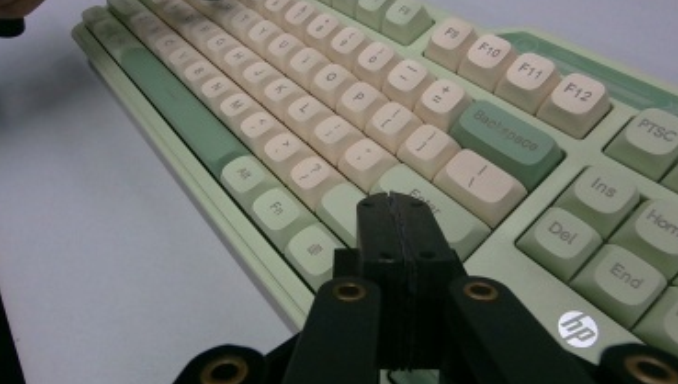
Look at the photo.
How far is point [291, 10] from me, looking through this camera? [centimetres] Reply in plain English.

Roughly 20.7 cm.

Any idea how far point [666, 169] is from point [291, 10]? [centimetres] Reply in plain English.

It comes to 17.6 cm.

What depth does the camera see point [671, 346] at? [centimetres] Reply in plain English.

9.7 cm or so.

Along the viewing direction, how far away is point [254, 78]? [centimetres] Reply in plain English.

Roughly 18.9 cm.

